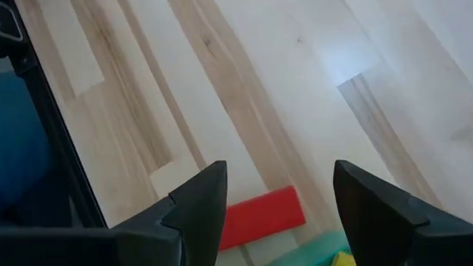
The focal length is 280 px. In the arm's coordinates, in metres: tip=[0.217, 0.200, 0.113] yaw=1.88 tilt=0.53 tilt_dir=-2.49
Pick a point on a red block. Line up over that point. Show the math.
Red block: pixel (267, 214)
Spot straight below the gripper: (296, 169)
Offset right in the image ≈ -0.022 m
Offset up in the image ≈ -0.035 m
Image right, in the arm's axes = (cos(yaw), sin(yaw)) = (cos(1.88), sin(1.88)) = (-0.304, 0.953)
Image up, in the arm's axes = (-sin(yaw), cos(yaw)) = (-0.953, -0.304)
Move = offset right · image right + offset up · image up = -0.022 · (-0.304, 0.953) + (-0.035) · (-0.953, -0.304) = (0.040, -0.010) m
New position = tip + move = (0.217, 0.200) + (0.040, -0.010) = (0.257, 0.190) m
Length of the move = √(0.040² + (-0.010)²) = 0.041 m
Lined up before the move (within 0.02 m)? 0.041 ≥ 0.02, so no
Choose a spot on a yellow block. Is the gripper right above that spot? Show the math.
Yellow block: pixel (343, 260)
Spot straight below the gripper: (296, 169)
Offset right in the image ≈ 0.034 m
Offset up in the image ≈ -0.065 m
Image right, in the arm's axes = (cos(yaw), sin(yaw)) = (cos(1.88), sin(1.88)) = (-0.304, 0.953)
Image up, in the arm's axes = (-sin(yaw), cos(yaw)) = (-0.953, -0.304)
Move = offset right · image right + offset up · image up = 0.034 · (-0.304, 0.953) + (-0.065) · (-0.953, -0.304) = (0.052, 0.052) m
New position = tip + move = (0.217, 0.200) + (0.052, 0.052) = (0.269, 0.252) m
Length of the move = √(0.052² + 0.052²) = 0.074 m
Lined up (within 0.02 m)? 0.074 ≥ 0.02, so no
